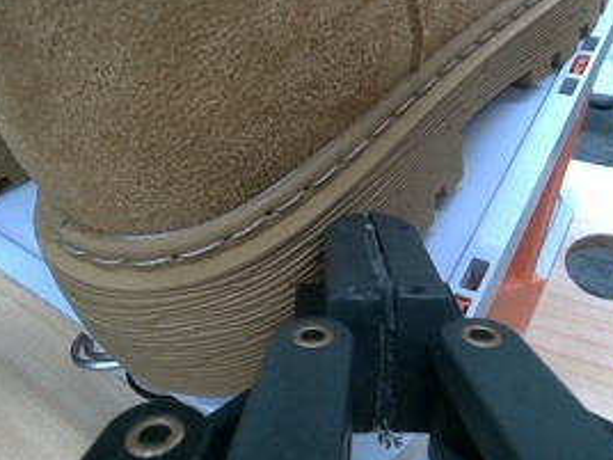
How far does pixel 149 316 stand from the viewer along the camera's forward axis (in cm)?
9.3

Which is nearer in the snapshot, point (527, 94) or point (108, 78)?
point (108, 78)

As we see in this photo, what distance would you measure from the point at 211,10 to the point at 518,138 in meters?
0.106

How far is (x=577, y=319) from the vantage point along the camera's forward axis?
287 mm

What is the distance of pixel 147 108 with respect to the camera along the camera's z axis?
0.095 metres

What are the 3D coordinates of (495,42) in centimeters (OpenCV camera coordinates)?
(5.0, -5.0, 12.9)

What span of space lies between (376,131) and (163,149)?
44mm

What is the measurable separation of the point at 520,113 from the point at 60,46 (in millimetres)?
134

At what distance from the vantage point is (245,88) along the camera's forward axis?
0.100 metres

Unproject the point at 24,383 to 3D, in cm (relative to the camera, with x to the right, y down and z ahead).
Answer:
(-19.4, 10.6, 34.9)

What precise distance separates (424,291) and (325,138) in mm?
37

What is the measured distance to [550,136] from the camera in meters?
0.151

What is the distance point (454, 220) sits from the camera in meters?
0.135

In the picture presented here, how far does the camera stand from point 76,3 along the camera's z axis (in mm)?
85

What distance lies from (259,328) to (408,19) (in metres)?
0.079

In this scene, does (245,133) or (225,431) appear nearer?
(225,431)

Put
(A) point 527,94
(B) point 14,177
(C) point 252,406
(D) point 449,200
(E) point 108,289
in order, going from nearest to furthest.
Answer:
(C) point 252,406 → (E) point 108,289 → (D) point 449,200 → (A) point 527,94 → (B) point 14,177

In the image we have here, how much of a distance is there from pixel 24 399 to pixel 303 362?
349 mm

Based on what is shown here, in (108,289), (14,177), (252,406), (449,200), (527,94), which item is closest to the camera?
(252,406)

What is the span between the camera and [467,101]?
12.5 centimetres

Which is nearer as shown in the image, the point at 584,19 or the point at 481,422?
the point at 481,422

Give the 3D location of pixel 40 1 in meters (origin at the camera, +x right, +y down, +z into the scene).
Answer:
(-0.046, -0.039, 0.086)

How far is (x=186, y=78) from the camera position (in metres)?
0.094
